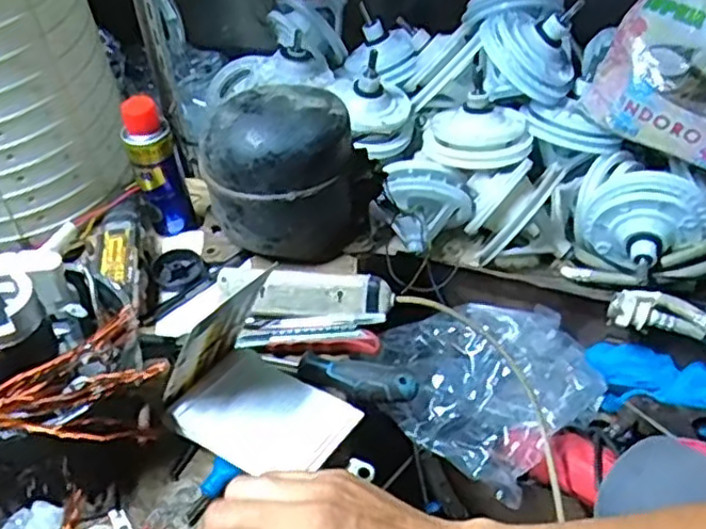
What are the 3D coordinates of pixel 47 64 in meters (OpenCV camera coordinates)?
(-0.305, -0.199, 0.705)

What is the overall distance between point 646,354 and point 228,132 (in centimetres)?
56.6

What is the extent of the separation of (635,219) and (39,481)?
698 millimetres

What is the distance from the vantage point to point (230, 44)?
1.369 m

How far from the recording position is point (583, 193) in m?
0.977

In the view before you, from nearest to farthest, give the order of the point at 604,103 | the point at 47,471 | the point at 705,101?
the point at 47,471
the point at 705,101
the point at 604,103

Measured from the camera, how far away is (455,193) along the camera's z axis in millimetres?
959

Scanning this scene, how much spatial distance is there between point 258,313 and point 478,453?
27.4cm

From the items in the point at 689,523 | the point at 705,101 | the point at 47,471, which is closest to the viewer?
the point at 689,523

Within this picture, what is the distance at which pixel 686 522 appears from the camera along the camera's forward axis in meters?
0.359

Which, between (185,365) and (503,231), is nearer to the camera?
(185,365)

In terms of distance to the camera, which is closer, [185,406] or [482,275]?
[185,406]

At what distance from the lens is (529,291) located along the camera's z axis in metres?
0.907

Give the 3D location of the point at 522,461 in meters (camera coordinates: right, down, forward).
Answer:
(0.189, 0.220, 0.791)

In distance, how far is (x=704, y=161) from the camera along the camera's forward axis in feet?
2.765

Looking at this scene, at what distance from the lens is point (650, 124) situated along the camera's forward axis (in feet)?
2.776

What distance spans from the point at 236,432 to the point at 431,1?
949 mm

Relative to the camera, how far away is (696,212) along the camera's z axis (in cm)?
84.6

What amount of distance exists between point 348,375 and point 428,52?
0.561 metres

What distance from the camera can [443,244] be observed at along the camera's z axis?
1036 mm

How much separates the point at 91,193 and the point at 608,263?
0.641 metres

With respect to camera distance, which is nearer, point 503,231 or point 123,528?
point 123,528

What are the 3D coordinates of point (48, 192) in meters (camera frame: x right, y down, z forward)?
(-0.343, -0.081, 0.795)
